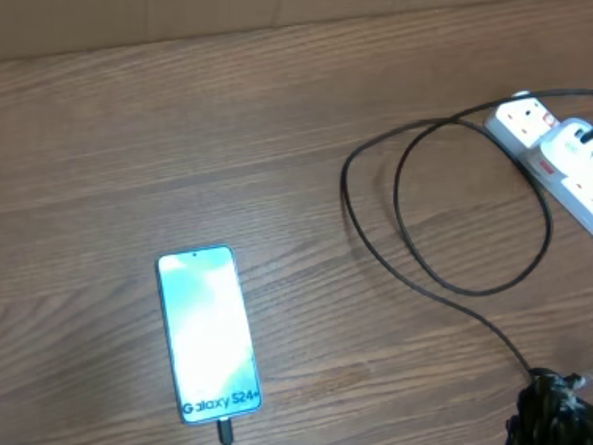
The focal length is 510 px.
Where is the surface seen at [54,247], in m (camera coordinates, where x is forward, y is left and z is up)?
(0.465, 0.231, -0.024)

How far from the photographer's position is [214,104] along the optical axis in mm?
551

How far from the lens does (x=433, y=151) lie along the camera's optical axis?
1.980ft

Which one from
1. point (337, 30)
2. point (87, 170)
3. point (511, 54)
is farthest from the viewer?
point (511, 54)

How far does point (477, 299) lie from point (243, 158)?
11.42 inches

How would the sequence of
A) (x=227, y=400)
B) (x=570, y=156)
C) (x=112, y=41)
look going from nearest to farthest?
(x=227, y=400) < (x=112, y=41) < (x=570, y=156)

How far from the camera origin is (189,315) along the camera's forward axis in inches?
18.60

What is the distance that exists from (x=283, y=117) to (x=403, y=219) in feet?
0.561

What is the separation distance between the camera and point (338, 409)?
1.614 feet

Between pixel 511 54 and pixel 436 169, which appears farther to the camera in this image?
pixel 511 54

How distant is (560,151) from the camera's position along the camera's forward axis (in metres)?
0.576

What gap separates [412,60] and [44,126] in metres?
0.428

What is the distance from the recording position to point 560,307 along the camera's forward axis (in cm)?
58.7

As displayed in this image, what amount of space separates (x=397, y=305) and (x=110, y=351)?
287 millimetres

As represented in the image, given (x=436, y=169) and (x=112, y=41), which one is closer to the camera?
(x=112, y=41)

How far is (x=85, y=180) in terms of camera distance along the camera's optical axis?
0.491 meters

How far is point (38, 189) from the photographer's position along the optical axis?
477 mm

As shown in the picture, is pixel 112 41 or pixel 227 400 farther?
pixel 112 41

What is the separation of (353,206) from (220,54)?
225 millimetres

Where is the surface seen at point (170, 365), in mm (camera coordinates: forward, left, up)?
(462, 117, -133)

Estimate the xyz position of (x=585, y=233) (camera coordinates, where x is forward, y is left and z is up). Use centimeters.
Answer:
(62.3, -32.9, -1.3)

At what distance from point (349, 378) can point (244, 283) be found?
13.7 cm

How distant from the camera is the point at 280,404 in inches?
18.83
